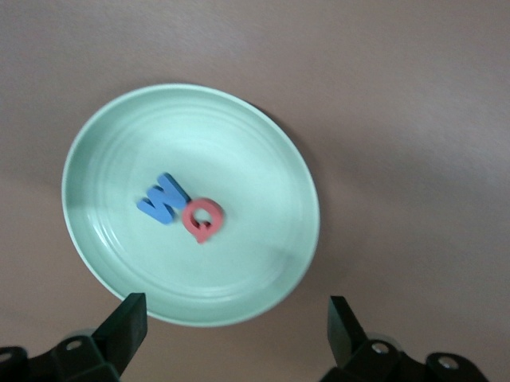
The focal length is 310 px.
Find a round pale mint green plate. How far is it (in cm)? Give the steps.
Location: (120, 135)
Opposite edges: (75, 140), (306, 269)
Size in the image = sqrt((306 - 75)**2 + (269 - 140)**2) = 265 px
Real size ~ 19.8 cm
Distance = focal length * real size / size in the image = 310 * 19.8 / 265 = 23.2 cm
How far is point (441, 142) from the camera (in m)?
0.230
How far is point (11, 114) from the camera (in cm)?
24.9
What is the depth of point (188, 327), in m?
0.308
